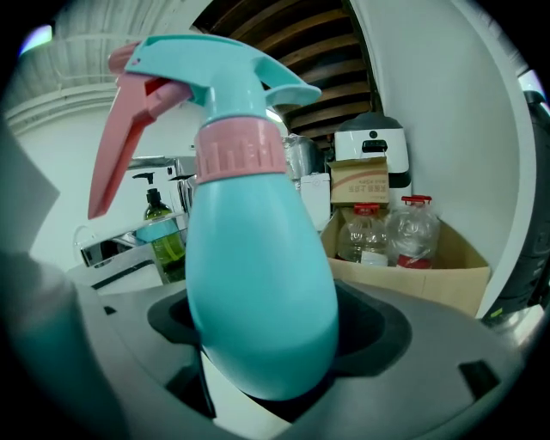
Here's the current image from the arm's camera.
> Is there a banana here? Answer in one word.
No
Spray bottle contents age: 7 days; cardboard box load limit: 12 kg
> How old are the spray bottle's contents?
7 days
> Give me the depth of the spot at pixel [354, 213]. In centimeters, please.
It's 60.5 cm away.
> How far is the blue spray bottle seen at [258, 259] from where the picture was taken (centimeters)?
It's 4.4 cm away.
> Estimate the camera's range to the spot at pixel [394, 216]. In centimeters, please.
It's roughly 50.7 cm from the lens.
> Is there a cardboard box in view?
Yes, there is an open cardboard box in the background.
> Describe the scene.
A light blue spray bottle with a pink trigger and collar stands up close in front of the camera, near a grey gripper. Behind it are a green pump bottle on the left and an open cardboard box holding clear bottles with red caps on the right. The walls are white, and curved brown slats are visible overhead.
